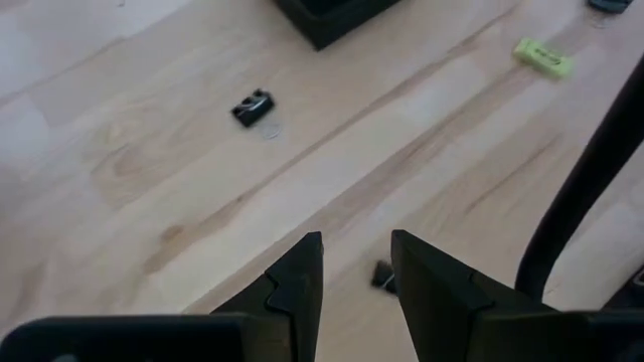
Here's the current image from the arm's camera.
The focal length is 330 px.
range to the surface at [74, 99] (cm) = 27.9
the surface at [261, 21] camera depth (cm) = 30.6
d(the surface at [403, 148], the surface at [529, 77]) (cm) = 14.0
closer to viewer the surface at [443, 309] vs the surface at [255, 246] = surface at [443, 309]
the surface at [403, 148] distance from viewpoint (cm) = 27.2
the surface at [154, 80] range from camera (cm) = 28.5
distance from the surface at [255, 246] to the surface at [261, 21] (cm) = 21.0
